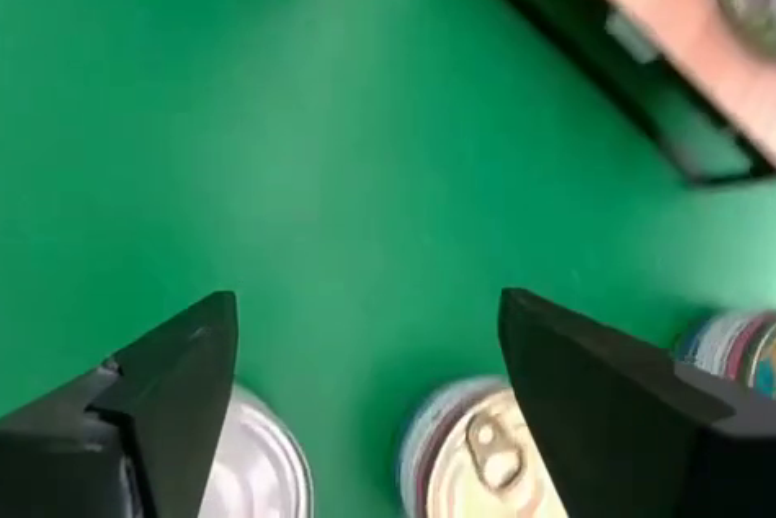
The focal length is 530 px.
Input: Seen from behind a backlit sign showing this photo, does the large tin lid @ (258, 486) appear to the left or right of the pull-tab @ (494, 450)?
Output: Right
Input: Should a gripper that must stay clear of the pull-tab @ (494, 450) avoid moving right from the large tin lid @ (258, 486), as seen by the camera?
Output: Yes
